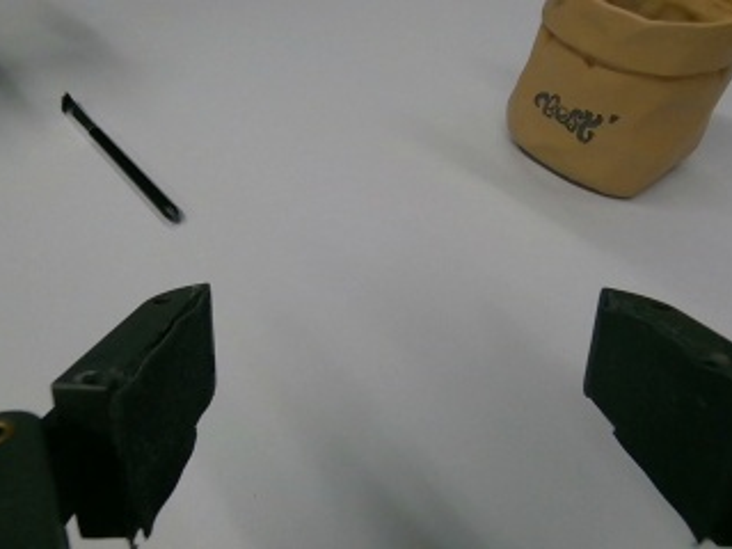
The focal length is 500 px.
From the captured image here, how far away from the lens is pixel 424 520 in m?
0.142

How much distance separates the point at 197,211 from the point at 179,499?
0.133 m

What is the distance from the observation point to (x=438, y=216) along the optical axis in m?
0.221

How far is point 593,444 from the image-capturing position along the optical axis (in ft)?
0.498

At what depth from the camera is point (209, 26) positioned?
14.77 inches

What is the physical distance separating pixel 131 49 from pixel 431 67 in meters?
0.225

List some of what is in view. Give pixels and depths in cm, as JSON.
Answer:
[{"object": "pouch", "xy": [632, 90], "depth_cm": 18.7}]

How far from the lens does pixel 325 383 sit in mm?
172

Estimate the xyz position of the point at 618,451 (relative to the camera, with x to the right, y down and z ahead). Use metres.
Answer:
(0.075, 0.053, 0.150)

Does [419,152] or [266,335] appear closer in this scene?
[266,335]

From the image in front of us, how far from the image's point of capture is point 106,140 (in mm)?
283

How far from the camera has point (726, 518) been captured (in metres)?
0.068

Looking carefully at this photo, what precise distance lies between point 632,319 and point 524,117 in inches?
6.71

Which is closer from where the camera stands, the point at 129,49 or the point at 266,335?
the point at 266,335

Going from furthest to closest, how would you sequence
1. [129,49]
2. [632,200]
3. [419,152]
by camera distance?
[129,49] → [419,152] → [632,200]

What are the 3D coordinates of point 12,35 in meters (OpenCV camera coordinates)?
(-0.289, -0.196, 0.395)

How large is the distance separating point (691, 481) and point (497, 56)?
0.289 m

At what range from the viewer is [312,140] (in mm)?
266
